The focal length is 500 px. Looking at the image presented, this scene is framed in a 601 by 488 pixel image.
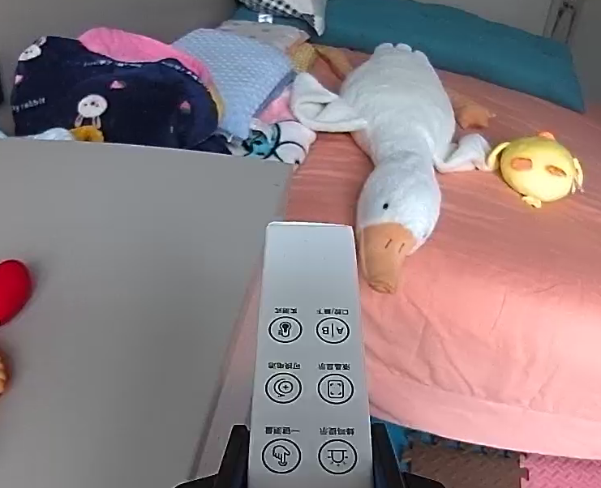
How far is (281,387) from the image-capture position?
0.108 metres

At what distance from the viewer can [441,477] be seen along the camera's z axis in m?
0.959

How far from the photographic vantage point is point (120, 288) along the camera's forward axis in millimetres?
283

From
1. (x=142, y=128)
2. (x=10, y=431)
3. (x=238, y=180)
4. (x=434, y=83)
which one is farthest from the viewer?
(x=434, y=83)

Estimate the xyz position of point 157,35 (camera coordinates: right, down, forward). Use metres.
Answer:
(-0.369, -0.560, 1.203)

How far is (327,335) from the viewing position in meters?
0.118

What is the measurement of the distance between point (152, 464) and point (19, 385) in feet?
0.281

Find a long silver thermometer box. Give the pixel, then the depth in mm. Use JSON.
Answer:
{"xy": [312, 464], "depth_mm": 96}

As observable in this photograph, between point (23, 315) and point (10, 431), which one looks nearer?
point (10, 431)

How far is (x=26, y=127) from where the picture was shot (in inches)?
24.20

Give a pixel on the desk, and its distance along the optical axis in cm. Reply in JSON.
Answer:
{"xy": [82, 220], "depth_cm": 33.4}

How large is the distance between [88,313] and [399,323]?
0.653 m

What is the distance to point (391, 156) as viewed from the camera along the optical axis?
2.981ft

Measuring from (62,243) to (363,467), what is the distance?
0.281 metres

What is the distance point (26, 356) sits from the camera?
9.18 inches

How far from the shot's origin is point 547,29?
8.466ft

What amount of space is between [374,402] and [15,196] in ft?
2.609

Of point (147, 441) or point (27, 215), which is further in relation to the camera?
point (27, 215)

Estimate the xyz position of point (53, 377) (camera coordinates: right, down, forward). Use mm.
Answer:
(-126, 63, 226)
